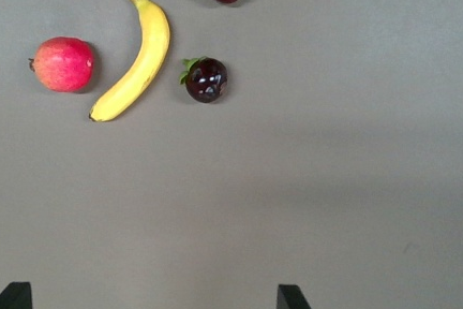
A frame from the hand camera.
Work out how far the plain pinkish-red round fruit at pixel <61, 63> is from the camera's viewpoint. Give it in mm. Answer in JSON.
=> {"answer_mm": 544}
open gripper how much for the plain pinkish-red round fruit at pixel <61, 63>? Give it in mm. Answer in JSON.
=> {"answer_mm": 84}
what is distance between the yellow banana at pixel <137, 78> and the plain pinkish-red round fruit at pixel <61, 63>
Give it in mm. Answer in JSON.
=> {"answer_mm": 102}
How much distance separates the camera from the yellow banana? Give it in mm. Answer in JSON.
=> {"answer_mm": 573}
